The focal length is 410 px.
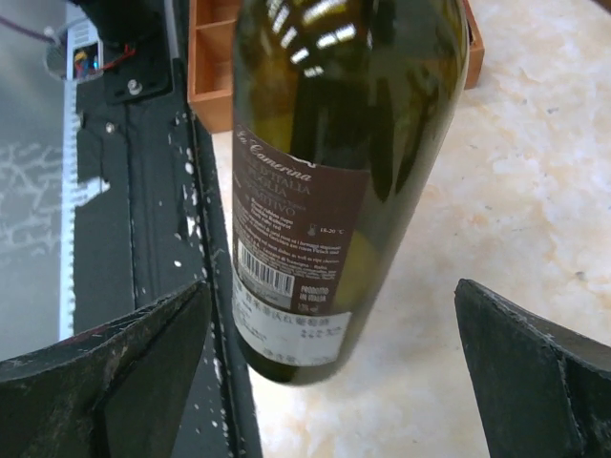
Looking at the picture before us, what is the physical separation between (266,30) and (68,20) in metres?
0.534

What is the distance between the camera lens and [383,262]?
0.156 meters

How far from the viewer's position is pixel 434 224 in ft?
1.095

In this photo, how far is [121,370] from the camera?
91 millimetres

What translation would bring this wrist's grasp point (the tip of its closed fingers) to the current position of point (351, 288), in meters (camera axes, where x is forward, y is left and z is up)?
(0.010, -0.008, -0.001)

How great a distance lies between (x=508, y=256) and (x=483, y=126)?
0.408ft

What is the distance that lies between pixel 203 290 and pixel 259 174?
0.045m

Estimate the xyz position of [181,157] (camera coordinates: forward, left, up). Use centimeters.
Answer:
(41.0, 11.7, 6.8)

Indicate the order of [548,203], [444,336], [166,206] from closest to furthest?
1. [444,336]
2. [548,203]
3. [166,206]

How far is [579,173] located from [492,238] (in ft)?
0.319

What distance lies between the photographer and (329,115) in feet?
0.349

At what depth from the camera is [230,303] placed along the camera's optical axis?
1.135 feet

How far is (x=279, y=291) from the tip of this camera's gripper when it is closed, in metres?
0.021

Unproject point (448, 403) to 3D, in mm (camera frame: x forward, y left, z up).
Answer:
(281, -101, -123)

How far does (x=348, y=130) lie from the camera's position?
0.108 meters

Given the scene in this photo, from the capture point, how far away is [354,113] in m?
0.106

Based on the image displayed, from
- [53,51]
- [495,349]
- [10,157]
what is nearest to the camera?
[495,349]

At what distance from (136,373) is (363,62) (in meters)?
0.090

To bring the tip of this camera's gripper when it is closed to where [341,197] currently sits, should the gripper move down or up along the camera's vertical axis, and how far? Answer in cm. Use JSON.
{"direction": "up", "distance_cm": 3.1}

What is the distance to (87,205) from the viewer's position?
0.402 metres

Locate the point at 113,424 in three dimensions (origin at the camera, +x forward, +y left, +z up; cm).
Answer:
(8.8, 3.9, -4.0)

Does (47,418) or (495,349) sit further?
(495,349)

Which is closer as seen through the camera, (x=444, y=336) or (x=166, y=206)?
(x=444, y=336)

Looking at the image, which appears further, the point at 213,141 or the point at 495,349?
the point at 213,141

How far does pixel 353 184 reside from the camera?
120mm

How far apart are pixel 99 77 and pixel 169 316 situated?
0.440 metres

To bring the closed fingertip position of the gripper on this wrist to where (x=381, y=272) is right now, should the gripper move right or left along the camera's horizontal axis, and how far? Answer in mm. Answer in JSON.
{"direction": "right", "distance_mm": 20}
